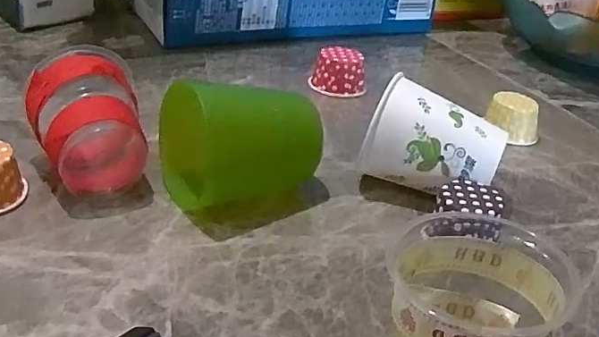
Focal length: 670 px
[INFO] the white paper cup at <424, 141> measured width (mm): 56
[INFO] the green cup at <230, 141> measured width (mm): 62
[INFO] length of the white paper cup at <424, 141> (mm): 78
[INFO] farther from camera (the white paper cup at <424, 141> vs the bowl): bowl
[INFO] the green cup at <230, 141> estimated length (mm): 97
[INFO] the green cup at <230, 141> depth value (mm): 342
